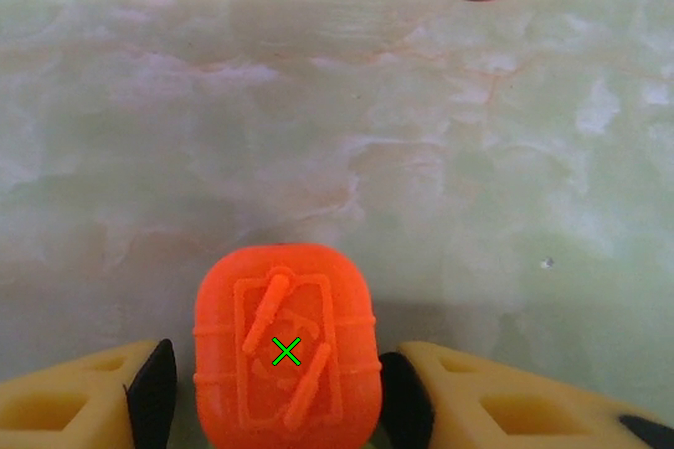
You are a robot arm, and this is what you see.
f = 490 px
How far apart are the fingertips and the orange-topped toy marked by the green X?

3.4cm

